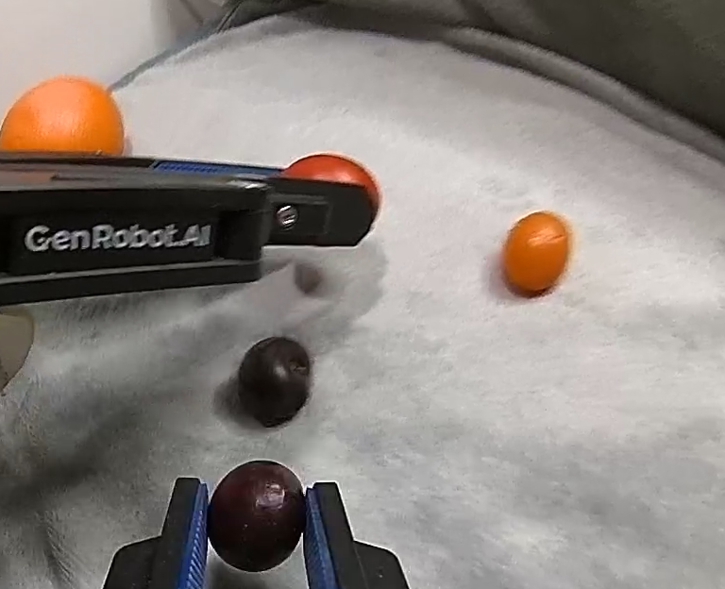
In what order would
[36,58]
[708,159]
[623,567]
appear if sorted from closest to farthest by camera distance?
1. [623,567]
2. [708,159]
3. [36,58]

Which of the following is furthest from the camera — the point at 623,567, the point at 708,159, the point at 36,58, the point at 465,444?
the point at 36,58

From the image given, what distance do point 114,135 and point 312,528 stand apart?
0.23 m

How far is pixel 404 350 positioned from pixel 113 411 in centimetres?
9.8

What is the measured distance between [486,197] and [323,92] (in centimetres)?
11.8

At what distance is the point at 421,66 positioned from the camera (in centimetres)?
30.5

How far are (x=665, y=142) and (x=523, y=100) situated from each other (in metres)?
0.07

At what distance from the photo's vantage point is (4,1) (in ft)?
0.87

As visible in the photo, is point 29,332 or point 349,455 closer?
point 29,332

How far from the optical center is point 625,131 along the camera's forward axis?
0.25 meters

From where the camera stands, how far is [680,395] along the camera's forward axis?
0.533 feet

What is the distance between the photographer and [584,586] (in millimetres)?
129

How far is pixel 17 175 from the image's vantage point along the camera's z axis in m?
0.08

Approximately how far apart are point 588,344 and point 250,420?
0.11m

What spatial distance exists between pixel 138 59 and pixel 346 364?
29.4 centimetres

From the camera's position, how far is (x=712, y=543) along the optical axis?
13.1cm

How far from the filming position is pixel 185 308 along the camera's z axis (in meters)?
0.21

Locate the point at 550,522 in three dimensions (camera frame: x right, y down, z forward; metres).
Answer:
(0.053, 0.059, 0.142)

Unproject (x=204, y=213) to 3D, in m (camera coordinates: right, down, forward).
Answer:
(-0.026, -0.014, 0.095)

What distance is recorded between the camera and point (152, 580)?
78mm

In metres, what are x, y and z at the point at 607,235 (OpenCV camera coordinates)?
(0.095, -0.024, 0.209)

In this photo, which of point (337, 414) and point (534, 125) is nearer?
point (337, 414)

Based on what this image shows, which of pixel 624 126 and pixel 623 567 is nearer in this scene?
pixel 623 567
